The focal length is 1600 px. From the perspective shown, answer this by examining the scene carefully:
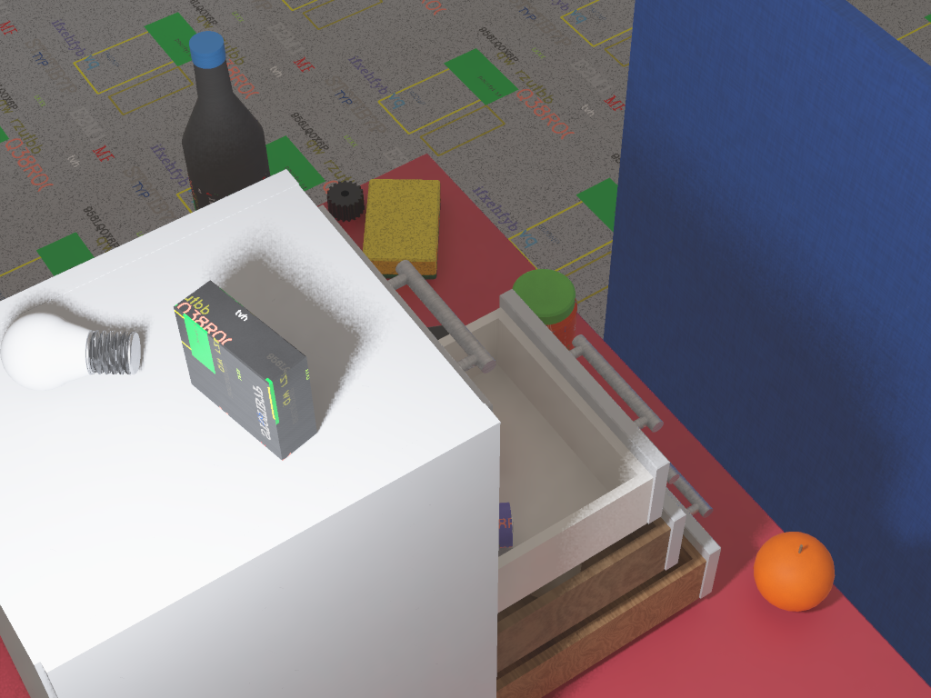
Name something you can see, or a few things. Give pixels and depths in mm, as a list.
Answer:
- bulb [64,352]: 906 mm
- box [246,369]: 856 mm

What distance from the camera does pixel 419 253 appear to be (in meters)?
1.603

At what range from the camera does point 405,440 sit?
2.985 feet

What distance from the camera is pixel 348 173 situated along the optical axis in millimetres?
2586

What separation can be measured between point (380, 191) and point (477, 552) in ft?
2.344

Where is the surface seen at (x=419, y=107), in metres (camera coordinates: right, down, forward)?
(-0.077, -0.403, 2.680)

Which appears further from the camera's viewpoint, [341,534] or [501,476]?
[501,476]

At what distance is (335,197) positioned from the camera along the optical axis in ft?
5.449

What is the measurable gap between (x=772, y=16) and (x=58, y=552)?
99.1 centimetres

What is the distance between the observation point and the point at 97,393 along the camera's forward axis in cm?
93.2

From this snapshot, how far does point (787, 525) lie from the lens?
2042 mm

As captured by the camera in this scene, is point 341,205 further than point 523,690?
Yes

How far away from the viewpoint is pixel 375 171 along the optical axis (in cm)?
258.8

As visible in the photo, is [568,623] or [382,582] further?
[568,623]

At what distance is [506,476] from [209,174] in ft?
1.455

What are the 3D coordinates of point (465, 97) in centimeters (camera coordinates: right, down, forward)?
(0.1, -42.2, 269.4)

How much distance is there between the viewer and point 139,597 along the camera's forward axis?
33.37 inches

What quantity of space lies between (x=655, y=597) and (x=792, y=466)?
0.698m
